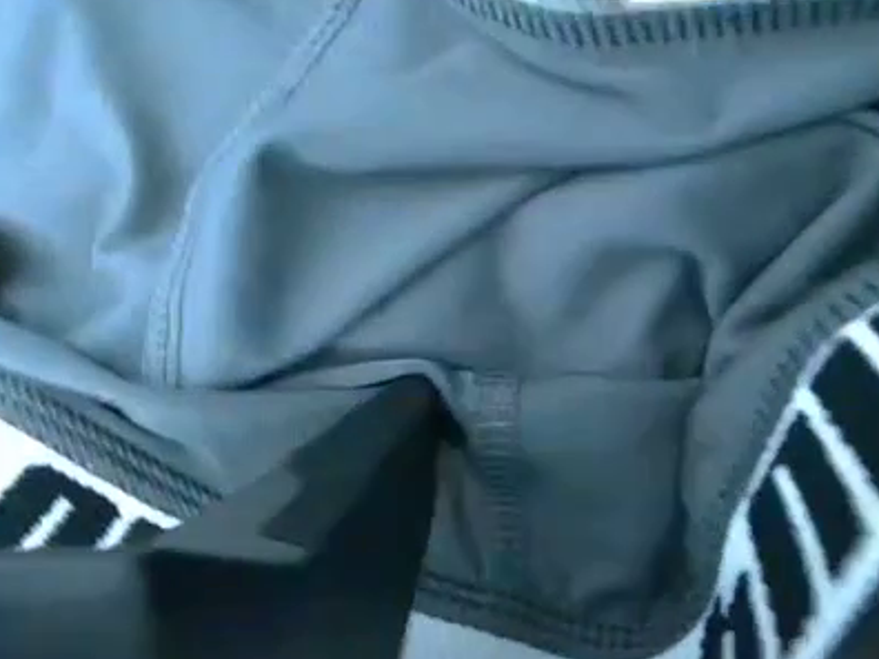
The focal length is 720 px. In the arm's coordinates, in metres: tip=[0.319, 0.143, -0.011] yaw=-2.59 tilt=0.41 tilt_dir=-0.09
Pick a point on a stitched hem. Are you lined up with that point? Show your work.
Stitched hem: at (487, 422)
Going straight down, the gripper lands at: (593, 405)
Gap right in the picture ≈ -0.015 m
Gap up in the picture ≈ -0.003 m
Picture right, in the arm's axes = (cos(yaw), sin(yaw)) = (cos(-2.59), sin(-2.59)) = (-0.852, -0.524)
Picture up, in the arm's axes = (-sin(yaw), cos(yaw)) = (0.524, -0.852)
Move = gap right * picture right + gap up * picture up = -0.015 * (-0.852, -0.524) + (-0.003) * (0.524, -0.852) = (0.011, 0.010) m
Goal = tip + move = (0.319, 0.143) + (0.011, 0.010) = (0.330, 0.153) m
Length of the move = sqrt(0.011^2 + 0.010^2) = 0.015 m
Lined up (within 0.02 m)? 0.015 < 0.02, so yes
